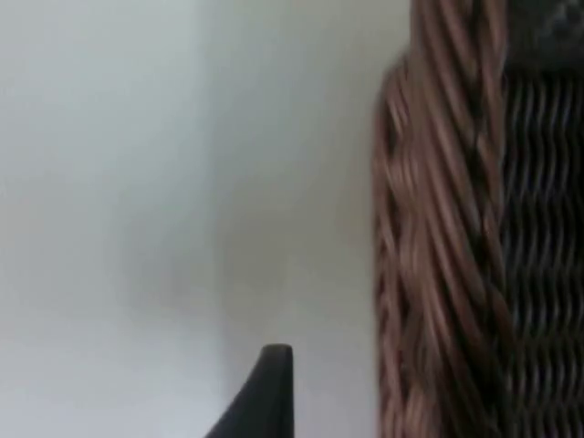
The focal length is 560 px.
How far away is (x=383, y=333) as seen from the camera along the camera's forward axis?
0.591 ft

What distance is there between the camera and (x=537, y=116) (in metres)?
0.20

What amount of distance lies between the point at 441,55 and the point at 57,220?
0.10 m

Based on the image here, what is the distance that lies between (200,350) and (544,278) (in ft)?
0.42

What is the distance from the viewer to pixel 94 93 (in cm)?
15.0

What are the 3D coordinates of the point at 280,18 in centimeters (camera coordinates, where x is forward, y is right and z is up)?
(16.9, -0.5, 6.3)

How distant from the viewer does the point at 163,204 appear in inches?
6.24

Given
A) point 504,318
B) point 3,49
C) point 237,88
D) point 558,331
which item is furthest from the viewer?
point 558,331

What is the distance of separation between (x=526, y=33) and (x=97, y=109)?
13.4cm

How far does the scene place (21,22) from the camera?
142 mm

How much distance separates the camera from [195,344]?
161 mm

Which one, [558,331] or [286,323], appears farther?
[558,331]

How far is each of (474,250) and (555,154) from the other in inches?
4.31

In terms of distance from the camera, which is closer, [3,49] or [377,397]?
[3,49]

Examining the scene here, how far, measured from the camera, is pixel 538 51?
0.19m

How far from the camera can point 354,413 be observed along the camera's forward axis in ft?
0.61

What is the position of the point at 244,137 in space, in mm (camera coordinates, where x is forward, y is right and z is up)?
(167, -15, 27)

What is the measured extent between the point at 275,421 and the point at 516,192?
0.416 ft

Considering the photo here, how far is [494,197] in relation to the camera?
117 millimetres

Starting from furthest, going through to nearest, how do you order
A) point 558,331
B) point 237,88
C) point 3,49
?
point 558,331, point 237,88, point 3,49

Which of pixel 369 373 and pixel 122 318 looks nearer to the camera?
pixel 122 318

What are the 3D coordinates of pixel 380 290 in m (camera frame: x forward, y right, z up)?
(0.180, 0.027, -0.020)

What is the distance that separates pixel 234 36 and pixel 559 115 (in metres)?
0.12
